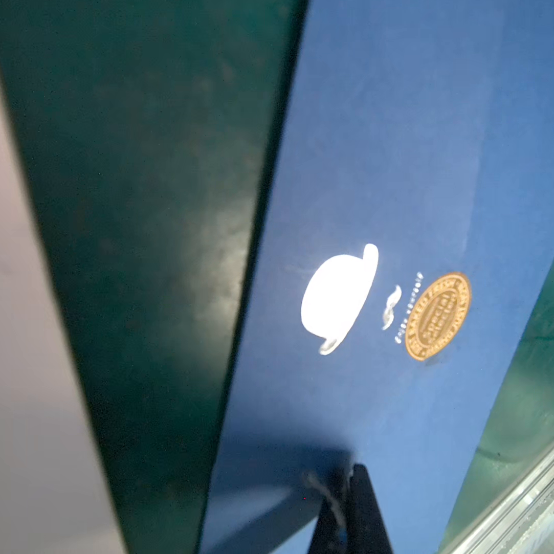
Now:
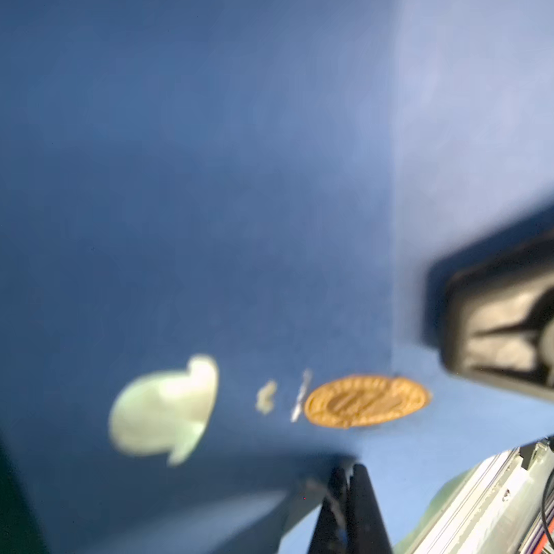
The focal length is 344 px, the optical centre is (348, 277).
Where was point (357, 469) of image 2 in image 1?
on the gripper
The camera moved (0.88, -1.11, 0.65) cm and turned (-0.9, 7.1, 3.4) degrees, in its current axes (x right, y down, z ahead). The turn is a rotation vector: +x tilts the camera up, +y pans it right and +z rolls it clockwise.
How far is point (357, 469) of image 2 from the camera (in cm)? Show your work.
In image 1: it moves with the camera, so can't triangulate
Estimated depth ≈ 8.9 cm
